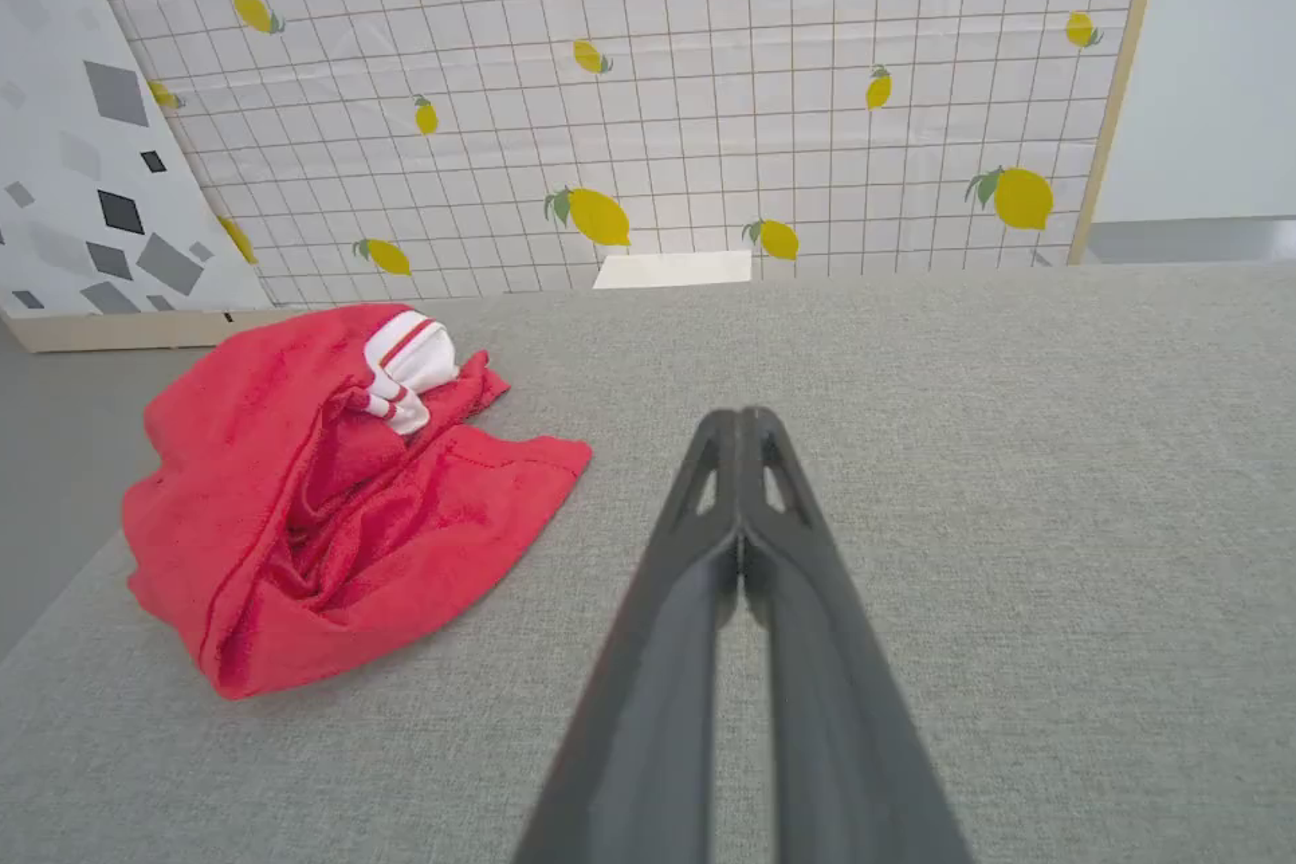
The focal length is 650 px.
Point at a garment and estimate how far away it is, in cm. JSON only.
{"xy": [336, 511], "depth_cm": 25.0}
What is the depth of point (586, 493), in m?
0.286
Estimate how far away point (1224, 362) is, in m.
0.322
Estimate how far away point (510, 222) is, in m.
0.952
